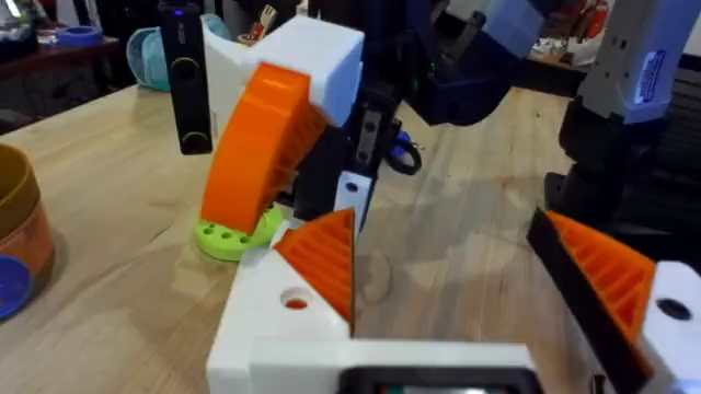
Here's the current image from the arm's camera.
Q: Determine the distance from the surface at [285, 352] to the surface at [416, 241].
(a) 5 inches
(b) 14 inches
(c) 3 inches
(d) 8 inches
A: b
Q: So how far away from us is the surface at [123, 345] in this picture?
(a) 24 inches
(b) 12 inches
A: b
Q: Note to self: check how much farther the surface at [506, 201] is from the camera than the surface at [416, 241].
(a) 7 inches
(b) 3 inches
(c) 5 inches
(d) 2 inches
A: b
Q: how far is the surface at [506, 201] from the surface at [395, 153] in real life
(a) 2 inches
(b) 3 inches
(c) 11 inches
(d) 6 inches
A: d
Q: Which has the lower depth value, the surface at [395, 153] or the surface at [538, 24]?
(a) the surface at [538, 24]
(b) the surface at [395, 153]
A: a
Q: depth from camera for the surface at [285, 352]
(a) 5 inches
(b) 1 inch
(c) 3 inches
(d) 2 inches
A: c
